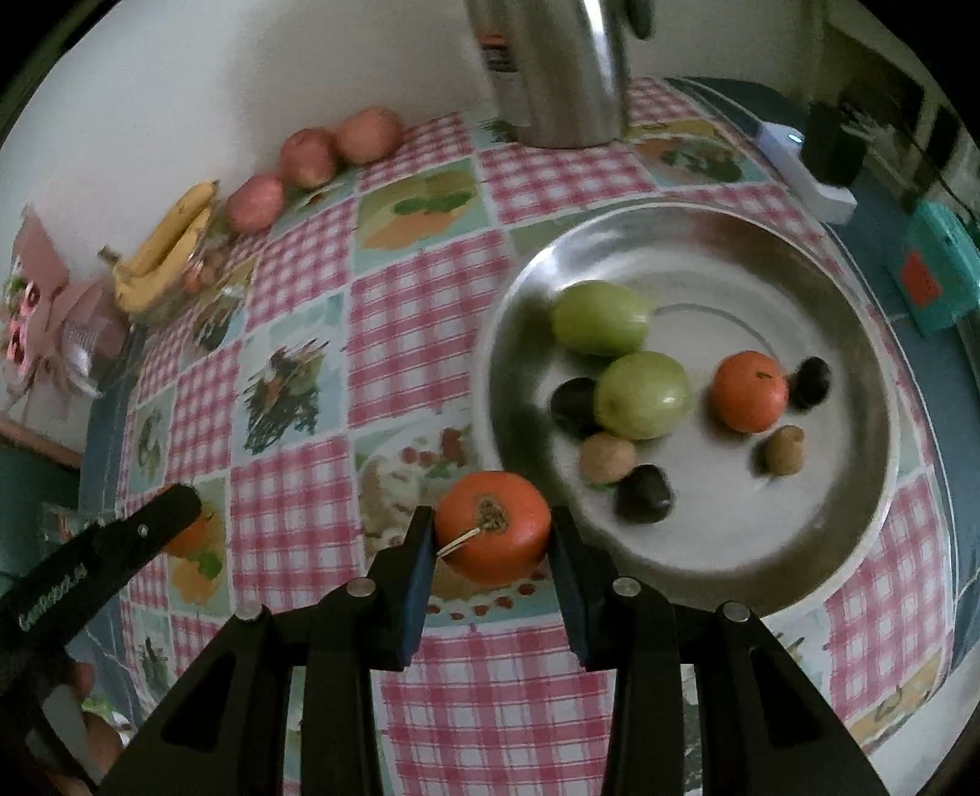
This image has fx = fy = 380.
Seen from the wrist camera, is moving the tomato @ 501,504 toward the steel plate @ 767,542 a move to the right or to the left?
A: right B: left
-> A: right
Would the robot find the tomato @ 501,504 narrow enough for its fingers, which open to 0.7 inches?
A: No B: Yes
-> A: No
